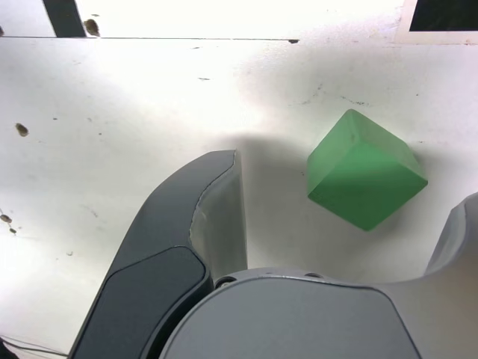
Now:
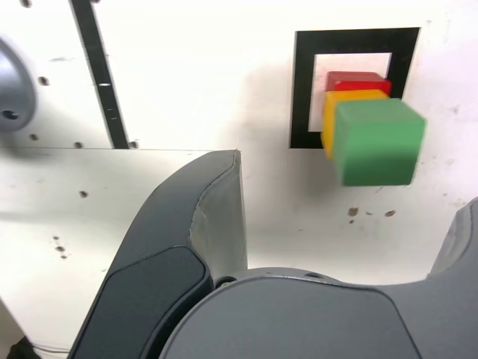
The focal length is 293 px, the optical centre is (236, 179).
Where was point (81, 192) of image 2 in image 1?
[18, 126]
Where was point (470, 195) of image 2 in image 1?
out of view
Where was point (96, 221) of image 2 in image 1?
[48, 177]
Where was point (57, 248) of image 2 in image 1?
[3, 217]
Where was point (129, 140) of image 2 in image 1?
[83, 19]
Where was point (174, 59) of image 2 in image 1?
out of view
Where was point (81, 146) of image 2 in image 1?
[2, 33]
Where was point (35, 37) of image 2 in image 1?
out of view
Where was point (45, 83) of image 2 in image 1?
out of view
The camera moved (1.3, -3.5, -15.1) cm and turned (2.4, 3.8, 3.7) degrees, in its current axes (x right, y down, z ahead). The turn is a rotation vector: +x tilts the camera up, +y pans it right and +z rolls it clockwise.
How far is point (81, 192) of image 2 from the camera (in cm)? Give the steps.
Same point in image 1: (18, 126)
Lens distortion: small
With the camera's turn undone = (18, 126) rotated by (-2.4, -3.8, -3.7) degrees = (-15, 152)
Shift in x = -15 - 81 = -96 px
Pixels from centre = -15 - 236 = -251 px
Depth = (focal length * move right - pixels from centre * move ahead) / shift = (293 * 1.3 - (-251) * (-15.1)) / (-96) = (380.9 - 3790.1) / (-96) = -3409.2 / (-96) = 35.5 cm
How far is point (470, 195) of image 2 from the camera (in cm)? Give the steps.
Same point in image 1: out of view, so can't triangulate
Depth by eye: about 30.1 cm
